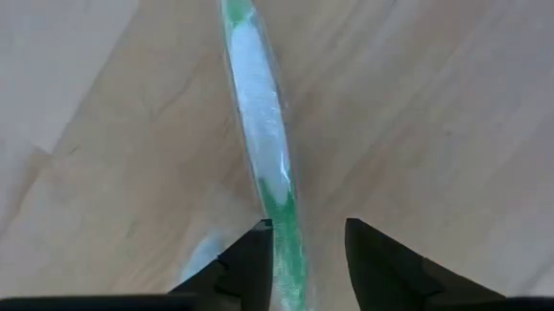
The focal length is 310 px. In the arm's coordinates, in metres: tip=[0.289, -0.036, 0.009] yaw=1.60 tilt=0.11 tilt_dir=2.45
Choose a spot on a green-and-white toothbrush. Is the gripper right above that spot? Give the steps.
Green-and-white toothbrush: at (265, 144)
Where the gripper would land: (301, 214)
Error right in the picture ≈ -0.013 m
Error up in the picture ≈ 0.028 m
Picture right, in the arm's axes = (cos(yaw), sin(yaw)) = (cos(1.60), sin(1.60)) = (-0.029, 1.000)
Picture up, in the arm's axes = (-sin(yaw), cos(yaw)) = (-1.000, -0.029)
Move = error right * picture right + error up * picture up = -0.013 * (-0.029, 1.000) + 0.028 * (-1.000, -0.029) = (-0.028, -0.014) m
New position = tip + move = (0.289, -0.036) + (-0.028, -0.014) = (0.261, -0.050) m
Distance to move = sqrt((-0.028)^2 + (-0.014)^2) = 0.031 m
Lined up (within 0.02 m)? 0.031 >= 0.02, so no
